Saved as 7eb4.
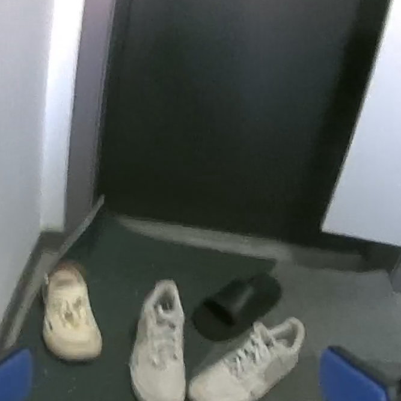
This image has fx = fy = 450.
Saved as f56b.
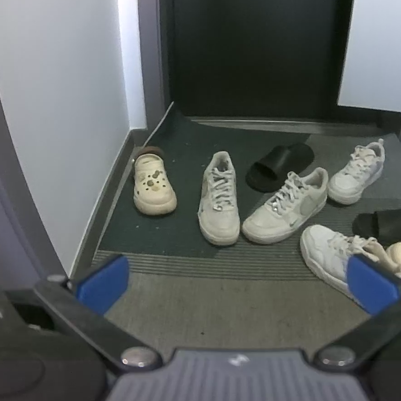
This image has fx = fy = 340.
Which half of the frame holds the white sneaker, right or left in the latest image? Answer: right
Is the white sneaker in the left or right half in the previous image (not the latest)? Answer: left
